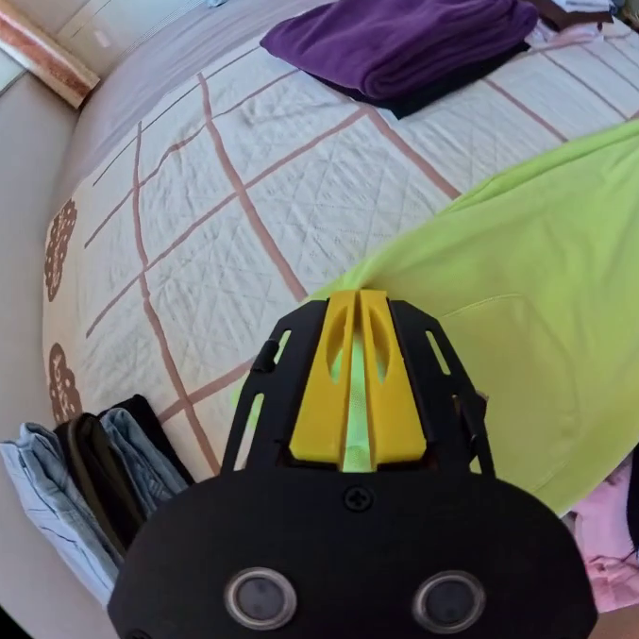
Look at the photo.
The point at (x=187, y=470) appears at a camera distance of 29.6 centimeters.
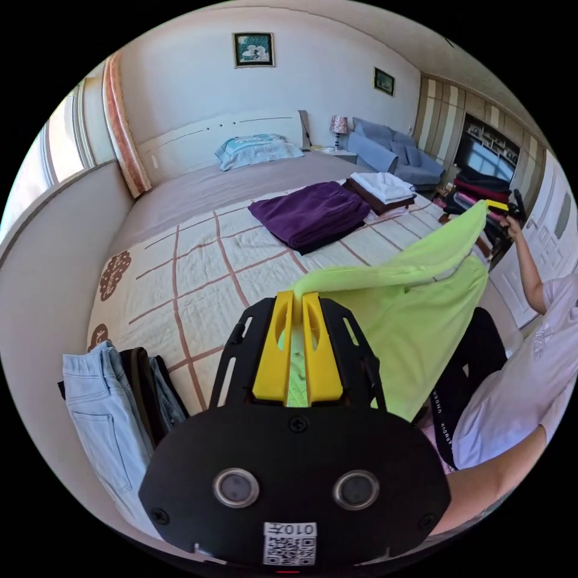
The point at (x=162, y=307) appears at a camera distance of 42.9 centimeters.
